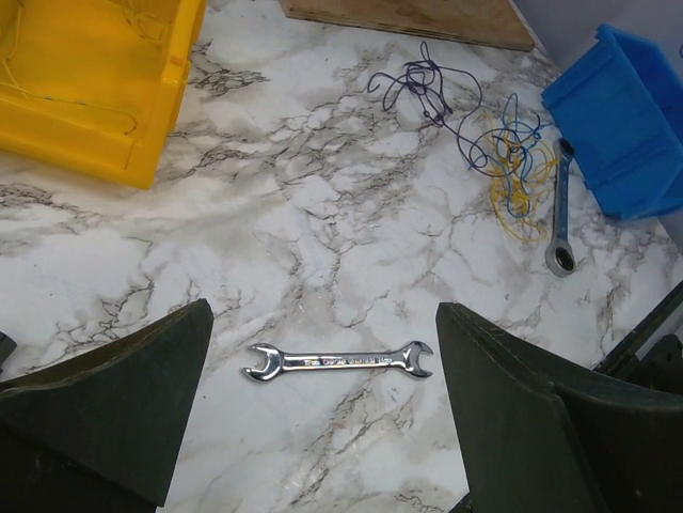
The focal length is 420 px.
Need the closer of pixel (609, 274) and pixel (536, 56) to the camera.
pixel (609, 274)
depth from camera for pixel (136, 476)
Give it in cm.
about 9 cm
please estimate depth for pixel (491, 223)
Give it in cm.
about 44 cm
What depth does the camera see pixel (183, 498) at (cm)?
about 22 cm
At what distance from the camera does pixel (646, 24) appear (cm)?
about 61 cm
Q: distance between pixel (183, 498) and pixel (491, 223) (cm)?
about 37 cm
